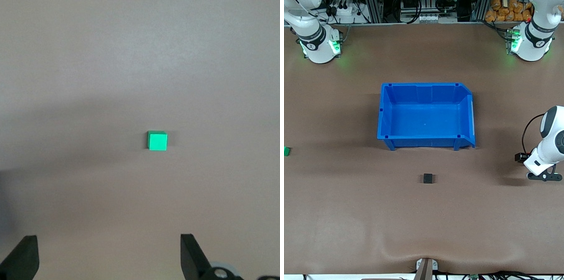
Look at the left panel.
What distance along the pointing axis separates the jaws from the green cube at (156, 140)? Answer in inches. 13.3 inches.
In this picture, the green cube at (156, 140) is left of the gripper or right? Right.
